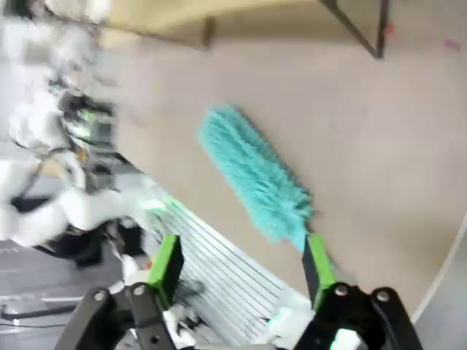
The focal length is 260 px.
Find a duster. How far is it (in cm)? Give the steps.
Pixel: (255, 174)
Endpoints: (237, 195), (280, 159)
Span in the image = √((280 − 237)² + (195 − 159)²) = 56 px
True span ≈ 10.4 cm
Depth = focal length × true span ÷ span in the image = 260 × 10.4 ÷ 56 = 48.3 cm
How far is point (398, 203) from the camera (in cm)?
30.0
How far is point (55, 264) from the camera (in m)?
3.573
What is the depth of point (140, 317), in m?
0.085
